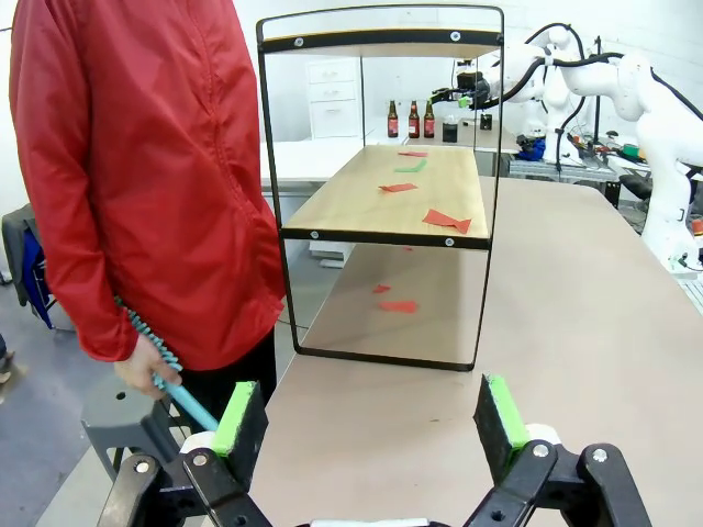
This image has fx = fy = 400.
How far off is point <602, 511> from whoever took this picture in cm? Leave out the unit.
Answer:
6.8
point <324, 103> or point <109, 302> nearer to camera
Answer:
point <109, 302>
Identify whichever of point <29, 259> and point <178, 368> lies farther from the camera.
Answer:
point <29, 259>
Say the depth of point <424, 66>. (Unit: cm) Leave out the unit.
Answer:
277.8
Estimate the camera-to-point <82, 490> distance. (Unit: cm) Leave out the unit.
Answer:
106.6
